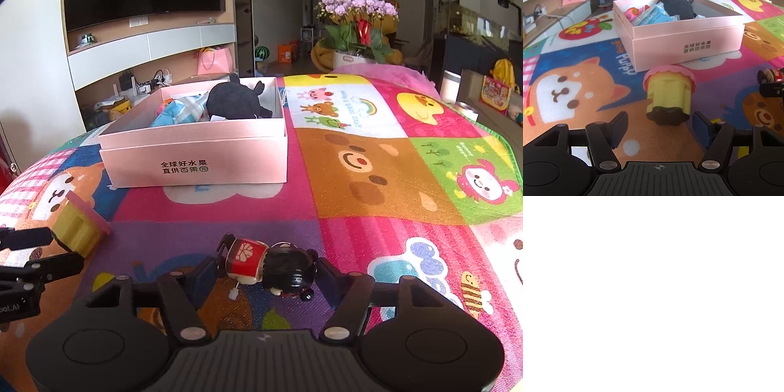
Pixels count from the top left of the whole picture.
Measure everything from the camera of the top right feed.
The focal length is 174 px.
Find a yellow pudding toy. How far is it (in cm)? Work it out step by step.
Location: (668, 96)
Endpoints: (647, 96), (691, 99)
Size in the image = √((691 - 647)² + (99 - 96)²) = 44 px
Real size ≈ 3.9 cm
Depth = focal length · real size / size in the image = 174 · 3.9 / 44 = 15.4 cm
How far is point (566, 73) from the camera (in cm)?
24.9
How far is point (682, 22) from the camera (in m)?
0.229
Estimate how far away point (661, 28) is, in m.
0.223
